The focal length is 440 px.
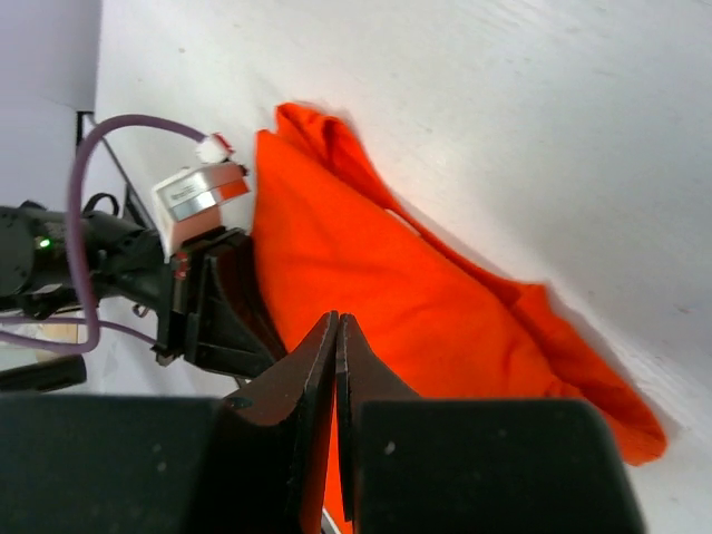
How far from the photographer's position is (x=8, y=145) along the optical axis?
662mm

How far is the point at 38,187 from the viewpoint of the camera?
728mm

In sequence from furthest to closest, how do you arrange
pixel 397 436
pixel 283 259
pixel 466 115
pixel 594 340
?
pixel 283 259 → pixel 466 115 → pixel 594 340 → pixel 397 436

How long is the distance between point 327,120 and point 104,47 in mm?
501

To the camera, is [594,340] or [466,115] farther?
[466,115]

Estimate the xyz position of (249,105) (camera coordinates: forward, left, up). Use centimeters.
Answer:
(35.5, 8.7, 13.1)

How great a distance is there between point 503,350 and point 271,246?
7.09 inches

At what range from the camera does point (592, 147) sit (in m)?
0.178

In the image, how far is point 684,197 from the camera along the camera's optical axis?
158 millimetres

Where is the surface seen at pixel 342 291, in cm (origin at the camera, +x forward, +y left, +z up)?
(27.1, 0.8, -1.5)

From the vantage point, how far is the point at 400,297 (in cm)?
23.5

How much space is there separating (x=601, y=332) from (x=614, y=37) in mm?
118

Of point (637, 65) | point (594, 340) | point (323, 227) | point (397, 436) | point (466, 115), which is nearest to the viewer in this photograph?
point (397, 436)

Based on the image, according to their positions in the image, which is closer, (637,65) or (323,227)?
(637,65)

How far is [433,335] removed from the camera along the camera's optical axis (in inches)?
8.71

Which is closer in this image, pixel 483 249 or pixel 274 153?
pixel 483 249

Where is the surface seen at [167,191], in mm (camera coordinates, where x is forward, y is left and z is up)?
(278, 120, 48)

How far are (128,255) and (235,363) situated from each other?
11.4cm

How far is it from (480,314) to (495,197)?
0.057 m

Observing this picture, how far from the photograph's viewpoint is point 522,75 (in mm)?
195

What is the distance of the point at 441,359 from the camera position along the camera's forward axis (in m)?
0.219

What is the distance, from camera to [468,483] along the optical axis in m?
0.030

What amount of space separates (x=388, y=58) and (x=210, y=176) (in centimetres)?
12.9
